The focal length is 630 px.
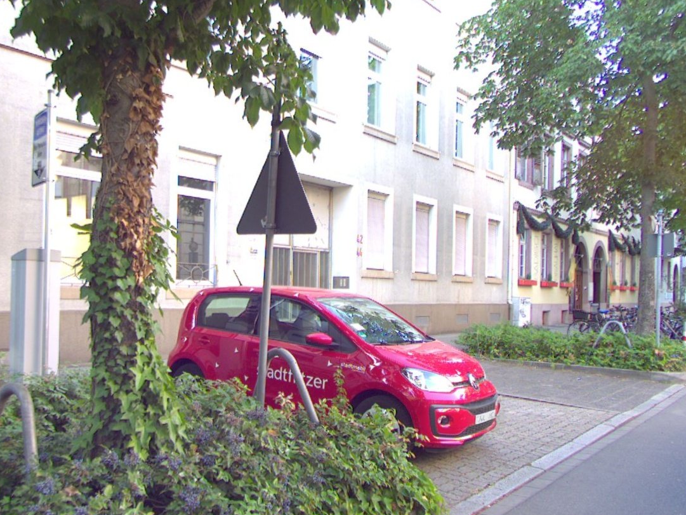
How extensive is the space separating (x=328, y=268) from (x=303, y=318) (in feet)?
28.8

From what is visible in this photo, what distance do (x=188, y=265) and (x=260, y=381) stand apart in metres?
5.64

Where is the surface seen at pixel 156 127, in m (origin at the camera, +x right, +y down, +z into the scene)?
(-0.99, -0.66, 3.26)

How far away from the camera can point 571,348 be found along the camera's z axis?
43.6ft

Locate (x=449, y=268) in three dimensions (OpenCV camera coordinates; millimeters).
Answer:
(3096, 343, 19603)

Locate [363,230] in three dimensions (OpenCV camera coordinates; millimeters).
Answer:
(465, -624, 15782)

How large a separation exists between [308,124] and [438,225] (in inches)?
630

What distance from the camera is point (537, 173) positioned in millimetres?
25758

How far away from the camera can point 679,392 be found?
1062 cm

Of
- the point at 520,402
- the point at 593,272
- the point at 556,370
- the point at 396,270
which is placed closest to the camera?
the point at 520,402

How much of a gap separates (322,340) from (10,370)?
2975mm

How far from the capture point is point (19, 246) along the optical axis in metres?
33.3

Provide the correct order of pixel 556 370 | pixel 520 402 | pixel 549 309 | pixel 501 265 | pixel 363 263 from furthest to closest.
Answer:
pixel 549 309 > pixel 501 265 > pixel 363 263 > pixel 556 370 > pixel 520 402

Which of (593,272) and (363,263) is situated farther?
(593,272)

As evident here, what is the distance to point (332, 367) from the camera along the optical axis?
19.3 feet

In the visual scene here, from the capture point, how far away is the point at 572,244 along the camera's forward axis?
29659 millimetres

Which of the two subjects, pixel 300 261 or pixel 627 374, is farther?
pixel 300 261

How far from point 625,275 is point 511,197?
1637 cm

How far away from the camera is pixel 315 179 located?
15116 mm

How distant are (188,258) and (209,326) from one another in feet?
23.4

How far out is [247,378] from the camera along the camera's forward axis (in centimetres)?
638

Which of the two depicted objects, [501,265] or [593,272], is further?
[593,272]

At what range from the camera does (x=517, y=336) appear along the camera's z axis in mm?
13798
